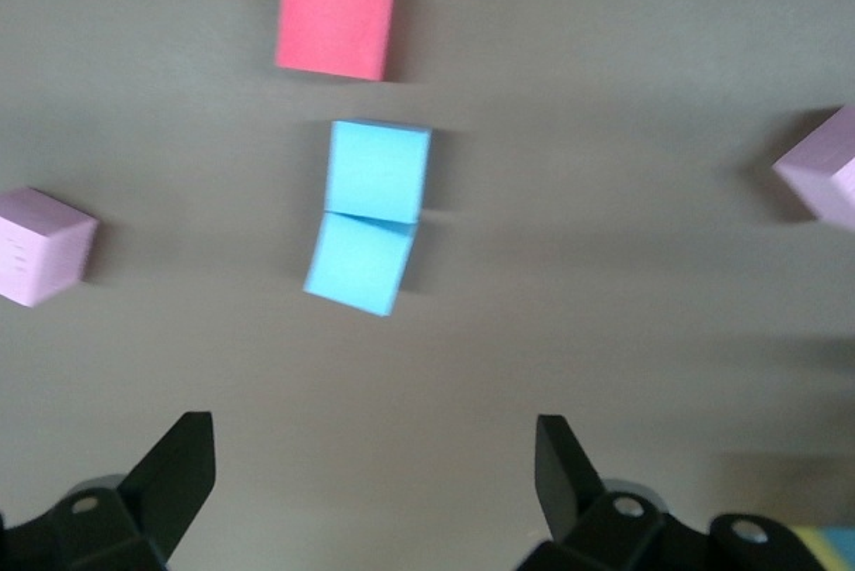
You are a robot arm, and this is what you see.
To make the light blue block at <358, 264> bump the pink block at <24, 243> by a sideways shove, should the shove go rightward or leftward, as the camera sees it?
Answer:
leftward
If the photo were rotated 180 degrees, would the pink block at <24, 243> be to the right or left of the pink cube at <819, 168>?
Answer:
right
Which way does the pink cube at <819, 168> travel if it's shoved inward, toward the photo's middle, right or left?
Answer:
left
